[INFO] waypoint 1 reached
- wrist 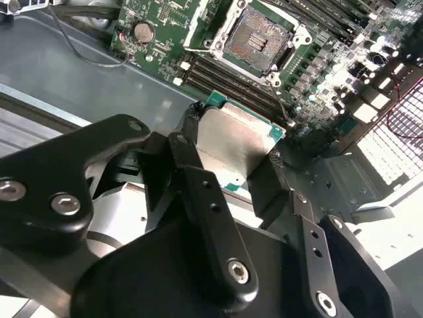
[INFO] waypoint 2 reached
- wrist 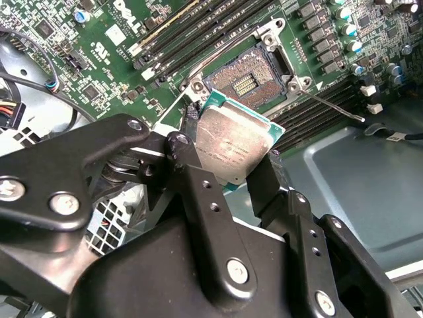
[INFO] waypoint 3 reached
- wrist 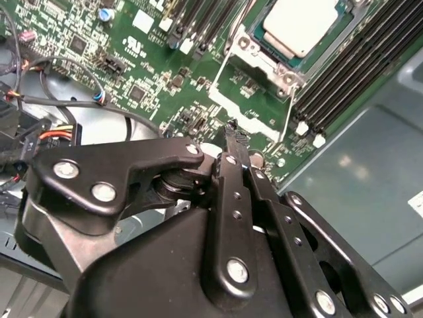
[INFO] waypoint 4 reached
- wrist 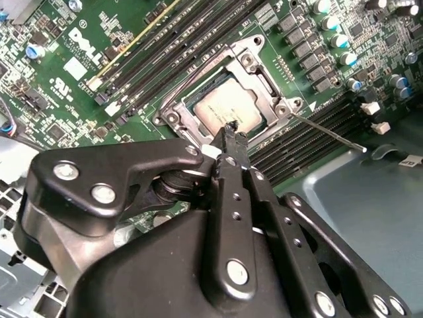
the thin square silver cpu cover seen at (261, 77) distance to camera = 7 inches
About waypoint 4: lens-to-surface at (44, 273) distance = 7 inches
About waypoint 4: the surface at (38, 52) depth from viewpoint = 7 inches
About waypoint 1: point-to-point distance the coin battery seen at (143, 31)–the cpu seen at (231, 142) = 8 inches
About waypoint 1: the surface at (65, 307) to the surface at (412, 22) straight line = 14 inches
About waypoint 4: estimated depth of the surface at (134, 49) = 7 inches
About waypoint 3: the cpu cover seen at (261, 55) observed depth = 8 inches
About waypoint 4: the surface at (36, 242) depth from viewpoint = 3 inches
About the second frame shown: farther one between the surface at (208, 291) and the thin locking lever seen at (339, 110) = the thin locking lever seen at (339, 110)
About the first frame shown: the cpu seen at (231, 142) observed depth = 6 inches
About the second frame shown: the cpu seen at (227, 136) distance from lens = 6 inches
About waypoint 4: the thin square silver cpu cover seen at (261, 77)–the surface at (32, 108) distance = 7 inches
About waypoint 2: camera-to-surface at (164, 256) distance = 3 inches
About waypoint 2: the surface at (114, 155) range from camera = 4 inches
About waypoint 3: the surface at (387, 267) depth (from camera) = 5 inches
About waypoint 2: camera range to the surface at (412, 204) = 7 inches
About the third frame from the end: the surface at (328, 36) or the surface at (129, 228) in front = the surface at (328, 36)
